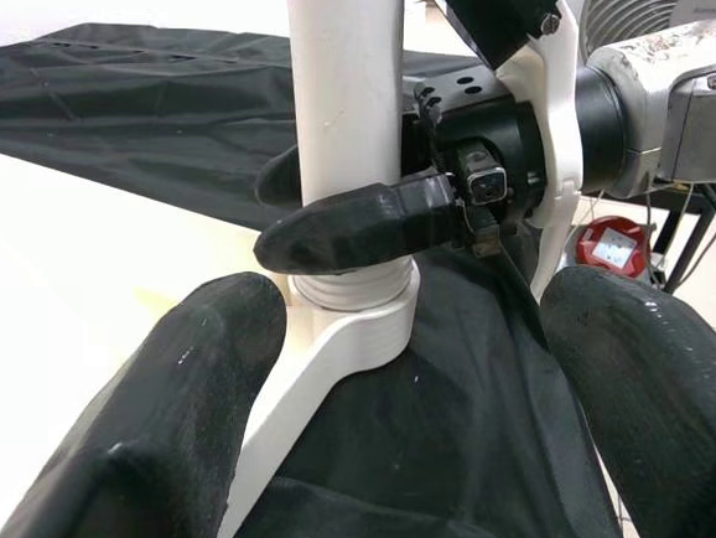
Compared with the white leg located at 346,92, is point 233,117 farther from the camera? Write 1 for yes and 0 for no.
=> 1
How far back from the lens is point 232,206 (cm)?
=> 31.7
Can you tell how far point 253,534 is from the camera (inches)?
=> 6.2
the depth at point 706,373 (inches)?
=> 2.4
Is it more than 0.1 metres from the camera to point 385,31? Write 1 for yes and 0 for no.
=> 1
